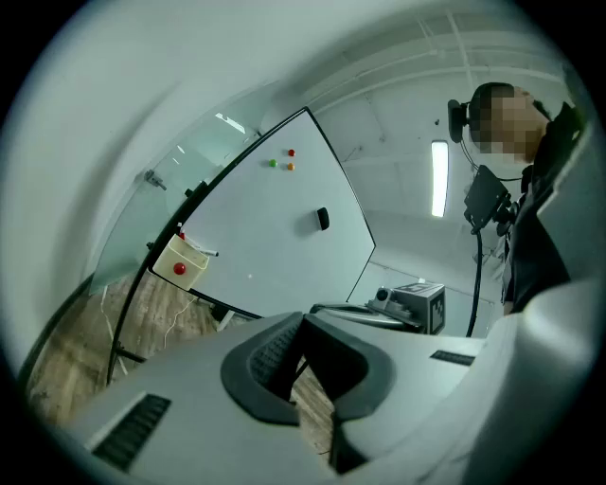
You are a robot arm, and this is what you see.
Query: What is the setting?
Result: It is an indoor room with white walls and a wood-look floor.
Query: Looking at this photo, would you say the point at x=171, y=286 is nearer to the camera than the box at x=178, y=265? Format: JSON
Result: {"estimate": false}
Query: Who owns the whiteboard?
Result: Can't tell from the photo.
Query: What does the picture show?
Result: A fisheye view past a dark gripper shows a whiteboard with a few coloured magnets and a black eraser, with a person standing to the right.
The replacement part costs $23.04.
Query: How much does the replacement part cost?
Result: The replacement part costs $23.04.
